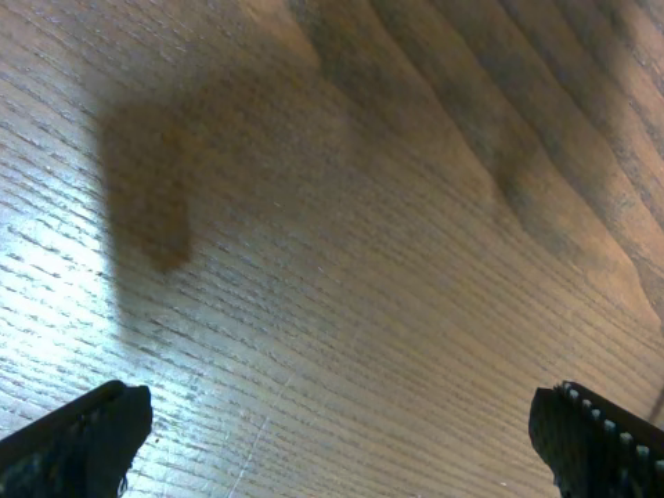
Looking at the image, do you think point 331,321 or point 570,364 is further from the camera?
point 570,364

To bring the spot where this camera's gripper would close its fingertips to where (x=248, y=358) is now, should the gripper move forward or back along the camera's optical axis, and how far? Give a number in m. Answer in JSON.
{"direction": "forward", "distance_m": 0.039}

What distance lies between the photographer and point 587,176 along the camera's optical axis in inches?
5.48

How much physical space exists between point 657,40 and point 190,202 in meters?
0.143

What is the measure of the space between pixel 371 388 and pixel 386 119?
8.5cm

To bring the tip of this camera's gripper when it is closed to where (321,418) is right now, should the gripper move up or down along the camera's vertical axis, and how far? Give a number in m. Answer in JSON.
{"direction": "down", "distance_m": 0.022}

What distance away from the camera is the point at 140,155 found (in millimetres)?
109

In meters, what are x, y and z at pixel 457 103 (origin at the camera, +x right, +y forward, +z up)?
(0.034, 0.122, 0.040)

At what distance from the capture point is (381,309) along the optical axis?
138mm

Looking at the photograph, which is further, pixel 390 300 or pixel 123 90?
pixel 390 300

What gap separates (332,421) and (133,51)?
0.120 meters

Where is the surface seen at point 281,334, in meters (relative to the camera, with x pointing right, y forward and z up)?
(-0.015, 0.133, -0.025)

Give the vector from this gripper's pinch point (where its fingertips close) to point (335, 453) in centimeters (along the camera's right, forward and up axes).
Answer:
(0.0, 5.7, -3.6)

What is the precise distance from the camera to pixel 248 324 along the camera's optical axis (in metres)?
0.130

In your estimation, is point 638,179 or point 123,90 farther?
point 638,179

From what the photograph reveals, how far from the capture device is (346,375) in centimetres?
14.3

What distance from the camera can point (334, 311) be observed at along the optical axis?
5.31 inches

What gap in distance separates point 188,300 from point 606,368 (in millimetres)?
155

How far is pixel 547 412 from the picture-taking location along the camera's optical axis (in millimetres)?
93

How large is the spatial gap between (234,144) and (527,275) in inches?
3.98

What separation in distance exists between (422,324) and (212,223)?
72mm

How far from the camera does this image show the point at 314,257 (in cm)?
12.8

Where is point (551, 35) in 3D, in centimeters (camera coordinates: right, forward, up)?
(6.1, 12.2, 5.9)

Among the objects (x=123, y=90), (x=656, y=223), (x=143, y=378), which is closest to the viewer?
(x=123, y=90)

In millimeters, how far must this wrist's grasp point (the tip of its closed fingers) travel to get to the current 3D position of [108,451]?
45

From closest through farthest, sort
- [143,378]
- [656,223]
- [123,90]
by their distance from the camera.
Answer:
[123,90], [143,378], [656,223]

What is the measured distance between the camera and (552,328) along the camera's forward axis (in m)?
0.156
